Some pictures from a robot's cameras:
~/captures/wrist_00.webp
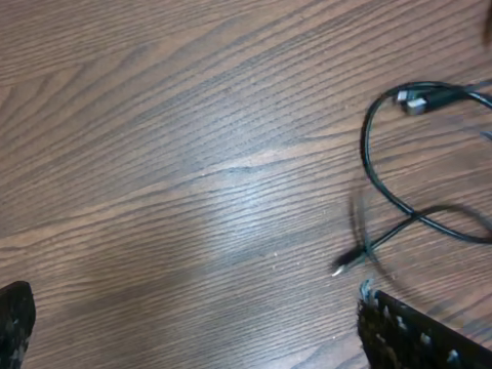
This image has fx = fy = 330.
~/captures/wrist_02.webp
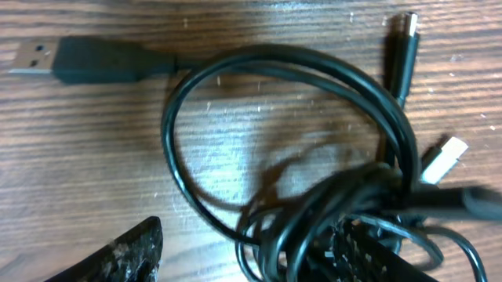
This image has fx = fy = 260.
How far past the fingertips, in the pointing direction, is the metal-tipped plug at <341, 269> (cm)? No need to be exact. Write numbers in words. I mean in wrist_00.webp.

Fourteen centimetres

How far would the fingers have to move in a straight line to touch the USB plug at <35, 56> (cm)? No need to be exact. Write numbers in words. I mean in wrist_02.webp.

Ten centimetres

